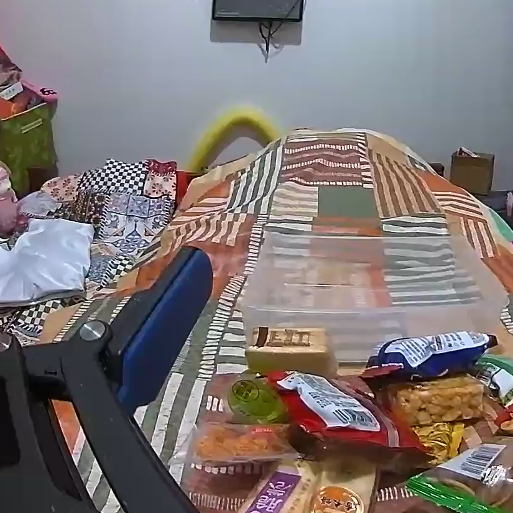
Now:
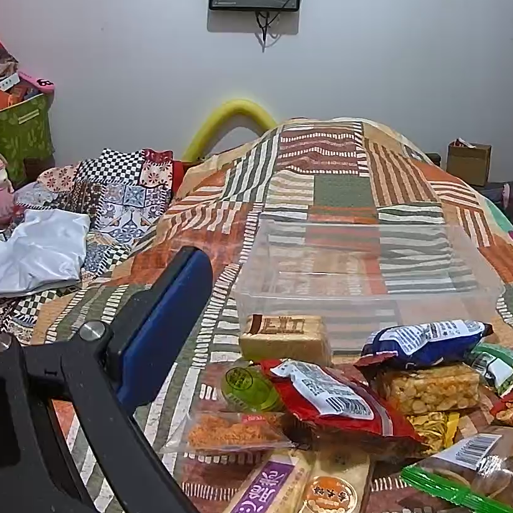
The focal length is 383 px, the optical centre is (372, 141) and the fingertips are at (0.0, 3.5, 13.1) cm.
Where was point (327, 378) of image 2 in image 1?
[334, 390]
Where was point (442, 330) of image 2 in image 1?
[447, 342]
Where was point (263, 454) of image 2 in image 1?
[270, 465]
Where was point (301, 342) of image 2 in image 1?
[307, 354]
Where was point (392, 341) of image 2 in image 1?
[398, 353]
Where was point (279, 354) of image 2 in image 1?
[285, 366]
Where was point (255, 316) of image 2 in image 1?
[261, 328]
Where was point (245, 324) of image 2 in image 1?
[251, 336]
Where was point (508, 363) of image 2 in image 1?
out of view
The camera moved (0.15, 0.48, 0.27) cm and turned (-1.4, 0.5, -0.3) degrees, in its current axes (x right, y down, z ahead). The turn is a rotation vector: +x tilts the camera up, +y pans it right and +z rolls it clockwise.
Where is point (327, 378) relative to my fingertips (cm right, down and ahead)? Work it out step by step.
Same point in image 1: (334, 390)
Lens distortion: too large to triangulate
Depth by eye ~ 22.9 cm
Right of the camera ~ -3.1 cm
Down from the camera ~ 16.6 cm
From the fingertips = (right, down, depth) - fingertips = (-3.1, 16.6, 22.9) - (0.0, 3.5, 13.1) = (-3.1, 13.1, 9.8) cm
Would closing now pinch that exact spot? no
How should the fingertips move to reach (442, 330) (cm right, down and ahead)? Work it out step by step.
Same point in image 1: (447, 342)
Lens distortion: too large to triangulate
Depth by eye ~ 28.8 cm
Right of the camera ~ 5.8 cm
Down from the camera ~ 15.8 cm
From the fingertips = (right, down, depth) - fingertips = (5.8, 15.8, 28.8) - (0.0, 3.5, 13.1) = (5.8, 12.3, 15.7) cm
Would closing now pinch that exact spot? no
